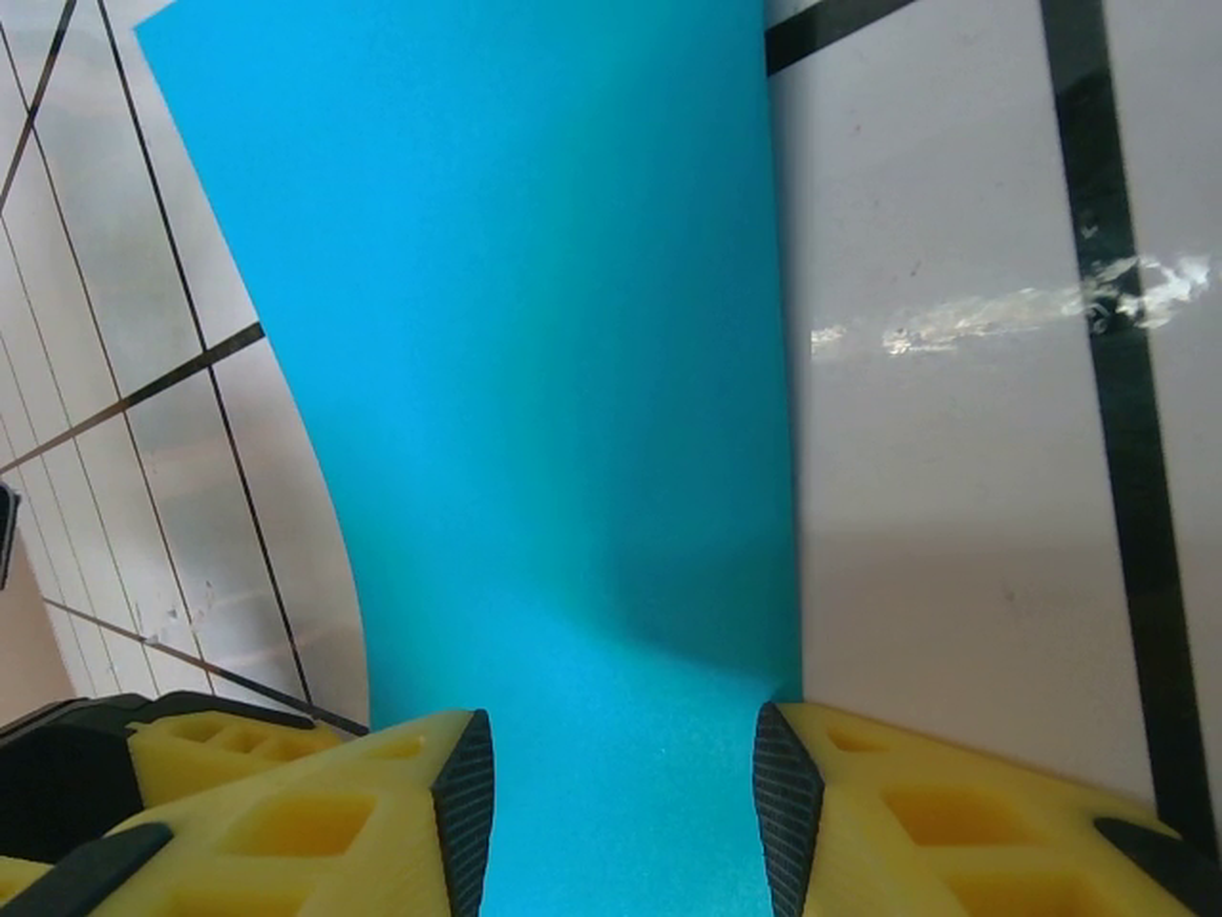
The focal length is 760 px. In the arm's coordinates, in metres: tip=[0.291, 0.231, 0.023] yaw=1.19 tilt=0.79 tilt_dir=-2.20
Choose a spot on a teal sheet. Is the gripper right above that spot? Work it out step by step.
Teal sheet: pixel (493, 209)
Spot straight below the gripper: (686, 704)
Gap right in the picture ~ -0.032 m
Gap up in the picture ~ 0.065 m
Picture right, in the arm's axes = (cos(yaw), sin(yaw)) = (cos(1.19), sin(1.19)) = (0.372, 0.928)
Picture up, in the arm's axes = (-sin(yaw), cos(yaw)) = (-0.928, 0.372)
Move = gap right * picture right + gap up * picture up = -0.032 * (0.372, 0.928) + 0.065 * (-0.928, 0.372) = (-0.072, -0.006) m
Goal = tip + move = (0.291, 0.231) + (-0.072, -0.006) = (0.219, 0.225) m
Distance to move = sqrt((-0.072)**2 + (-0.006)**2) = 0.072 m
Lined up (within 0.02 m)? 0.072 >= 0.02, so no
